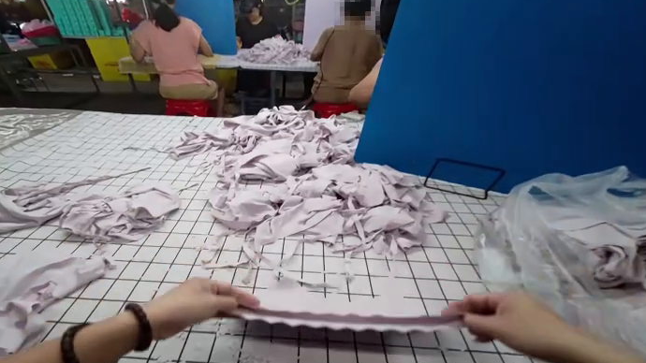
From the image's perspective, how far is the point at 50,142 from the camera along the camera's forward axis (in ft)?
2.840

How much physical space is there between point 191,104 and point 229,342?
236.4 centimetres

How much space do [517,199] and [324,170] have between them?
0.390 meters

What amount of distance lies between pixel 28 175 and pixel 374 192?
34.75 inches

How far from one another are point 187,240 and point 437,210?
0.557 meters

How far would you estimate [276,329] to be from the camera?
38.0 cm

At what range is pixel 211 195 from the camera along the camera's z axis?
63.7 cm

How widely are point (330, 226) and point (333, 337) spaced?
0.269 metres

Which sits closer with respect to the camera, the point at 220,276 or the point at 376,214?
the point at 220,276

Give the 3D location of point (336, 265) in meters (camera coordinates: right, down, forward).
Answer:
(0.024, 0.200, 0.511)

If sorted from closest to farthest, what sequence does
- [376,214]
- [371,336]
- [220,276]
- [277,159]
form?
[371,336] < [220,276] < [376,214] < [277,159]

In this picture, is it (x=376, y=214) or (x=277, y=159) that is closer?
(x=376, y=214)

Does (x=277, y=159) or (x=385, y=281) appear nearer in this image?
(x=385, y=281)

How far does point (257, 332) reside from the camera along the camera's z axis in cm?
37.0

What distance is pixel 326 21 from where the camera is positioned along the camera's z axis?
2.363 metres

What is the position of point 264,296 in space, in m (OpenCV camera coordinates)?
(-0.092, 0.240, 0.427)

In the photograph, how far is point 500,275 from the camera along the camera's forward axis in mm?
509

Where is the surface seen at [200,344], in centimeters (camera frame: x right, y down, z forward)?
(-16.3, 29.0, 33.8)

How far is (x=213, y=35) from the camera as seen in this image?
7.984 ft

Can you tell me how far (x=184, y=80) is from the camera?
200.8 centimetres

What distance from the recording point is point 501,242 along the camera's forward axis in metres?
0.575

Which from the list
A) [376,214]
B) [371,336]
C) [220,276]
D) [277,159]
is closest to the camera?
[371,336]

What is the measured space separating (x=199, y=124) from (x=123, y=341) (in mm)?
1051
